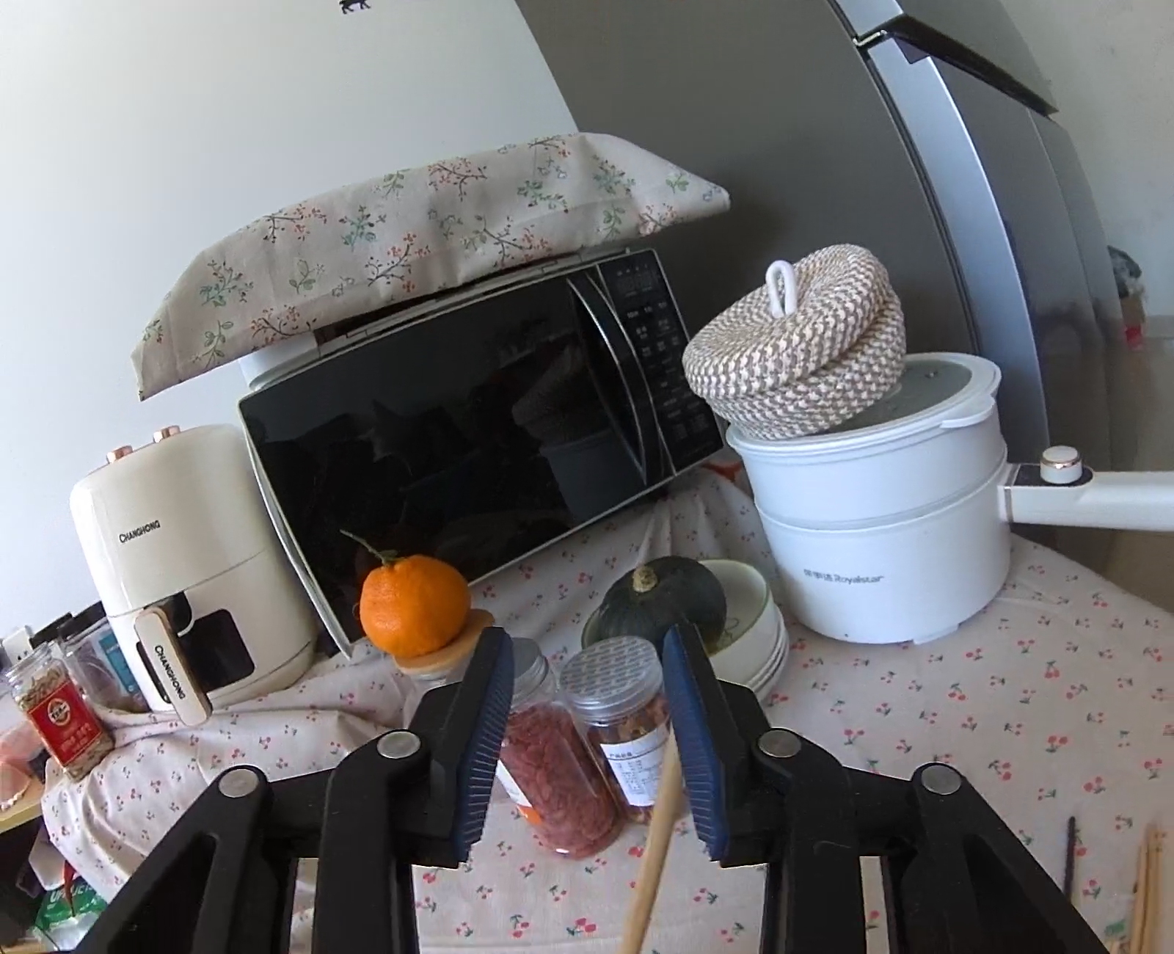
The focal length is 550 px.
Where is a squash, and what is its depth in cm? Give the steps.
Position in the image: (670, 591)
Opposite edges: (607, 592), (725, 612)
Size in the image = √((725 - 607)² + (612 - 592)²) = 120 px
True size ≈ 9.2 cm
Depth = focal length × true size / size in the image = 550 × 9.2 / 120 = 42.2 cm
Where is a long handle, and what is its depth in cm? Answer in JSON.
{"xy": [152, 627], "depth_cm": 36.2}
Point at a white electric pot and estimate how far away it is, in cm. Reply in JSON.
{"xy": [886, 514], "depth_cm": 32.2}
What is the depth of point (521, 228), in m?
0.468
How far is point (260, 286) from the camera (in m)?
0.366
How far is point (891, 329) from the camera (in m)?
0.312
